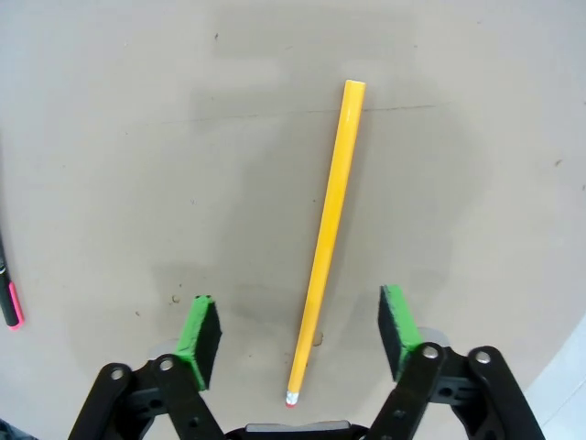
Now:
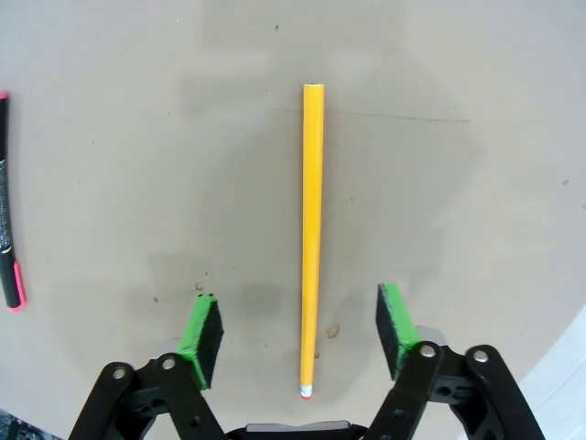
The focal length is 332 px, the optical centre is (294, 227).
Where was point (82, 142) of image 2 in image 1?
[55, 166]
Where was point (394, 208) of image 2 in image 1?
[361, 207]
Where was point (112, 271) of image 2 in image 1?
[94, 287]
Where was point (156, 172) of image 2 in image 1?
[121, 189]
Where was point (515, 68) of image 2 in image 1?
[480, 44]
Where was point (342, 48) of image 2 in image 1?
[284, 47]
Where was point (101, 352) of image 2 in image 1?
[95, 366]
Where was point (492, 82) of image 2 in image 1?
[454, 62]
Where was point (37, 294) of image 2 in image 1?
[32, 312]
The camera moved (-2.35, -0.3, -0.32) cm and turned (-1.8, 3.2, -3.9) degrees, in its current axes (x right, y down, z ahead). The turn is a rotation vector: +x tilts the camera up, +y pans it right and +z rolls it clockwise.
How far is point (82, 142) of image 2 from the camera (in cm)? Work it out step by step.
Same point in image 1: (55, 166)
Lens distortion: too large to triangulate
Depth ~ 11.9 cm
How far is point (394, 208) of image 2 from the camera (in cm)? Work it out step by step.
Same point in image 1: (361, 207)
Lens distortion: small
With the camera's turn undone = (361, 207) rotated by (1.8, -3.2, 3.9) degrees = (344, 201)
Parallax in x = 344 - 394 = -50 px
Pixels from centre = 344 - 294 = 50 px
Depth = (focal length * move right - pixels from centre * move ahead) / parallax = (332 * (-2.35) - 50 * (-0.32)) / (-50) = (-780.2 - (-16)) / (-50) = -764.2 / (-50) = 15.3 cm
